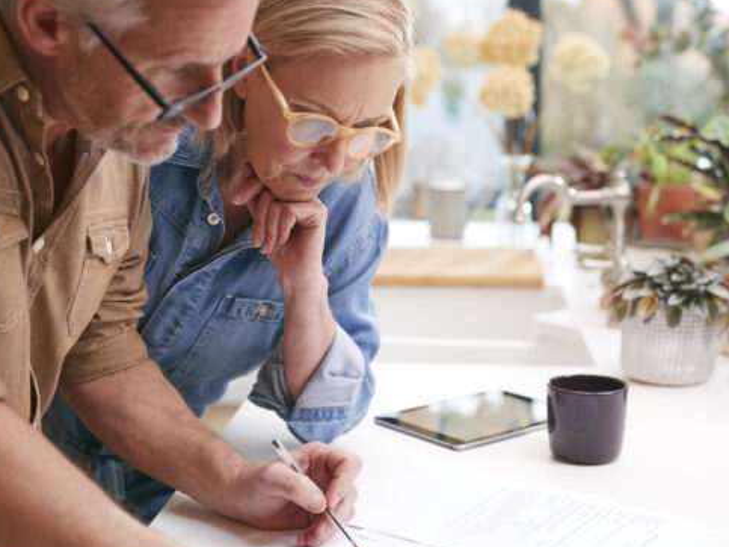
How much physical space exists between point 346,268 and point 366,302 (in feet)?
0.23

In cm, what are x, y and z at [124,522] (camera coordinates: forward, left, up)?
(91, 20, -21)

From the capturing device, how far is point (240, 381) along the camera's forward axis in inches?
107

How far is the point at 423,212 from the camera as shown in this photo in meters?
3.81

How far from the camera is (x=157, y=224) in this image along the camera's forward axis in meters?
1.50

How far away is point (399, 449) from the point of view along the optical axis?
4.89 ft

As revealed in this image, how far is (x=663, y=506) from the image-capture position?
4.26 ft

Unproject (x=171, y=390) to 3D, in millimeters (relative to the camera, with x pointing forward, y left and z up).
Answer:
(1397, 248, -150)

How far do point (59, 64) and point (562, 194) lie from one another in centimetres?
200

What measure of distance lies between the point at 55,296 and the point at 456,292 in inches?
75.4

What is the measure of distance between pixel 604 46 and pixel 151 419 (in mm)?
4665

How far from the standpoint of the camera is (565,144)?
5661 millimetres

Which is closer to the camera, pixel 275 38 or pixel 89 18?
pixel 89 18

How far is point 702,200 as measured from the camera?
9.75 ft

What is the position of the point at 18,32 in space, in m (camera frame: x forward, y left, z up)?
(0.99, 0.32, 0.22)

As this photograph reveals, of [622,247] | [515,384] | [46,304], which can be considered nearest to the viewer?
[46,304]

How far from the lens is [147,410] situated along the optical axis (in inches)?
53.3

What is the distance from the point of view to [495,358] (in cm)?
284

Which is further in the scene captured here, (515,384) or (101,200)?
(515,384)

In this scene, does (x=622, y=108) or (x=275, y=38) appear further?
(x=622, y=108)

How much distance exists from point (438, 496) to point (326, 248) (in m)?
0.41

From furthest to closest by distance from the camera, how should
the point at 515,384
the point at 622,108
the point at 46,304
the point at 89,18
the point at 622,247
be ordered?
the point at 622,108, the point at 622,247, the point at 515,384, the point at 46,304, the point at 89,18

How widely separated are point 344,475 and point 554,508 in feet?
0.82
